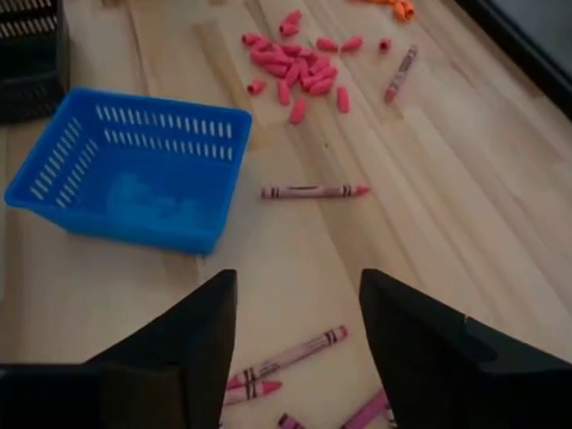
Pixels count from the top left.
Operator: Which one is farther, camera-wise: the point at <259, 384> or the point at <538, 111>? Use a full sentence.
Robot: Between the point at <538, 111> and the point at <259, 384>, the one that lies farther from the camera is the point at <538, 111>.
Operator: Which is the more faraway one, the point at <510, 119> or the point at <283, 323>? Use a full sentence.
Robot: In terms of distance to the camera, between the point at <510, 119> and the point at <283, 323> the larger belongs to the point at <510, 119>.
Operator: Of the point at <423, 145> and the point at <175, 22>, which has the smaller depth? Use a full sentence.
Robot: Out of the point at <423, 145> and the point at <175, 22>, closest to the camera is the point at <423, 145>.
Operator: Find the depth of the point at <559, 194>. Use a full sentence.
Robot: The range from the camera to the point at <559, 194> is 0.35 m.
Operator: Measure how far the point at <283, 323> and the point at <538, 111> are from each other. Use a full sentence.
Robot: The real-world distance between the point at <283, 323> and the point at <538, 111> is approximately 0.34 m.
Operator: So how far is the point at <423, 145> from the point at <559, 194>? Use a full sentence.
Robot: Measured point to point, the point at <423, 145> and the point at <559, 194> are 0.12 m apart.
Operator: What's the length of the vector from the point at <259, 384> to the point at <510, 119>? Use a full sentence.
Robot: The Euclidean distance from the point at <259, 384> to the point at <510, 119> measures 0.34 m.
